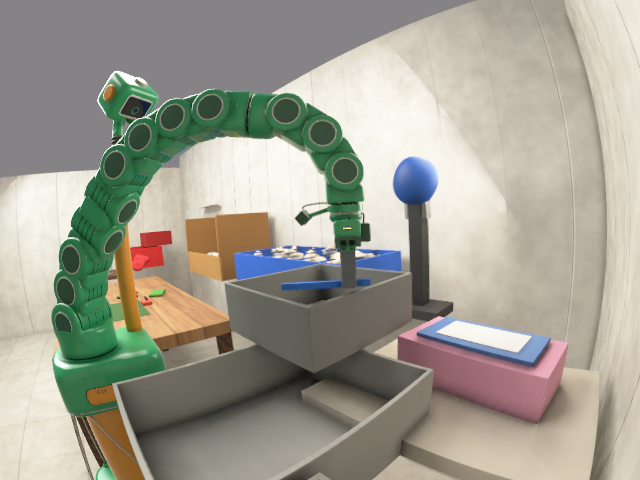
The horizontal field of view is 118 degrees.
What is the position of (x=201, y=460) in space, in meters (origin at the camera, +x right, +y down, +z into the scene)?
(-0.214, 0.398, 0.433)

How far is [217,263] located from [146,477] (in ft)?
6.601

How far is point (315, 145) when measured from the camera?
0.551 meters

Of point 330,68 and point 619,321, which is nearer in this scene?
point 619,321

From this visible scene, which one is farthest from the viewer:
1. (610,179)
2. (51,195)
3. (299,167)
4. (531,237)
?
(51,195)

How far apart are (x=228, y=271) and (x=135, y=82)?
1.651 m

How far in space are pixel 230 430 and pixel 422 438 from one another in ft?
1.225

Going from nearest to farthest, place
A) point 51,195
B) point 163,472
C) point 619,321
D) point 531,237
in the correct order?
1. point 163,472
2. point 619,321
3. point 531,237
4. point 51,195

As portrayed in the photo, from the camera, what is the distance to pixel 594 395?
402mm

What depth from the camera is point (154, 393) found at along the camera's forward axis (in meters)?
0.512

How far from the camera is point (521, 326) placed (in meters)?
1.151

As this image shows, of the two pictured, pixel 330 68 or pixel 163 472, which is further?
pixel 330 68

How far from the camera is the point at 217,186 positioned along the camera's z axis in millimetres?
3213

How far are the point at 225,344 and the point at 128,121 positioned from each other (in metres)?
1.047

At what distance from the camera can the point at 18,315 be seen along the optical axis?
2.491 metres

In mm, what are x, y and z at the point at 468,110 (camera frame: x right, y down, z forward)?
(686, -599, 1237)

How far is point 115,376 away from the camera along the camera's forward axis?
57.7 cm

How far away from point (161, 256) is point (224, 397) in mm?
2987

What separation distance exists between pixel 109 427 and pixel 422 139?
1.714 metres

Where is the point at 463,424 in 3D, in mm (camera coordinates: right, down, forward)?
(261, 335, 453)

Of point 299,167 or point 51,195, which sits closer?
point 299,167

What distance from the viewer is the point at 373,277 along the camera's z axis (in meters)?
0.833

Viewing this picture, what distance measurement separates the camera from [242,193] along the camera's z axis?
280.6 centimetres
